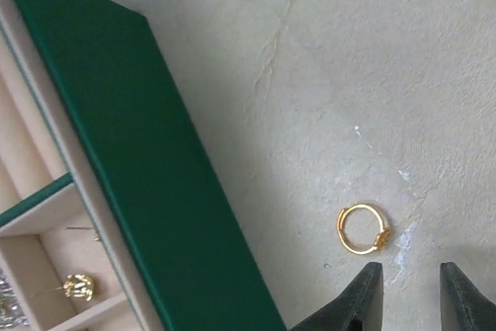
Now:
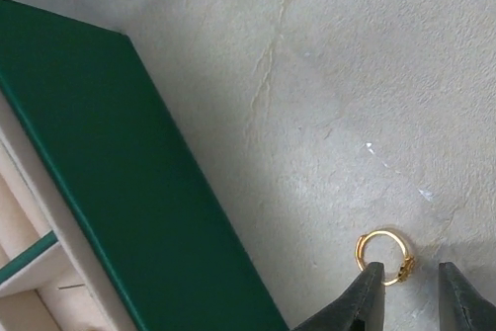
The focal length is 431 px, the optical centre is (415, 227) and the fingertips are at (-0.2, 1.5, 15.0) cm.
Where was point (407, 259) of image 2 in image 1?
[383, 231]
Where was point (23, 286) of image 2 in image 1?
[27, 228]
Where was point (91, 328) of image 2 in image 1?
[87, 273]
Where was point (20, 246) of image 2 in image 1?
[32, 186]
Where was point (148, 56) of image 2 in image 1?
[162, 36]
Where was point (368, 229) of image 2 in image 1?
[350, 203]
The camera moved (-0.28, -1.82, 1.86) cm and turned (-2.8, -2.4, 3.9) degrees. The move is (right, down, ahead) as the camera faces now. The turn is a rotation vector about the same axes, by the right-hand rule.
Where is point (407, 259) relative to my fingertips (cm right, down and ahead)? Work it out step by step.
In image 1: (383, 231)
Lens distortion: small
Corrected for the turn = (383, 231) rotated by (2.8, 2.4, -3.9) degrees = (401, 212)
Disparity in y = 212 − 259 = -47 px
Pixels from centre = 212 − 227 = -15 px
Depth = (focal length × move down − pixels from centre × move ahead) / disparity = (431 × (-1.82) − (-15) × 1.86) / (-47) = (-784.42 − (-27.9)) / (-47) = -756.52 / (-47) = 16.1 cm
Right of the camera = (x − centre x) × depth / focal length = (407 − 415) × 16.1 / 431 = -0.3 cm
Down from the camera = (y − centre y) × depth / focal length = (259 − 227) × 16.1 / 431 = 1.2 cm
From the fingertips = (right, down, depth) − fingertips = (-0.3, 1.2, 16.1) − (-0.2, 1.5, 15.0) = (-0.1, -0.3, 1.1) cm
Between the fingers? maybe
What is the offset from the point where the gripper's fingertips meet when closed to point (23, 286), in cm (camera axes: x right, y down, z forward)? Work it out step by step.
In image 1: (27, 228)
Lens distortion: small
Corrected for the turn = (27, 228) rotated by (2.8, 2.4, -3.9) degrees = (59, 232)
Disparity in y = 232 − 286 = -54 px
Pixels from centre = 232 − 227 = 5 px
Depth = (focal length × move down − pixels from centre × move ahead) / disparity = (431 × (-1.82) − 5 × 1.86) / (-54) = (-784.42 − 9.3) / (-54) = -793.72 / (-54) = 14.7 cm
Right of the camera ≈ -13.6 cm
Down from the camera ≈ 2.0 cm
From the fingertips = (right, down, depth) − fingertips = (-13.6, 2.0, 14.7) − (-0.2, 1.5, 15.0) = (-13.4, 0.5, -0.3) cm
Between the fingers? no
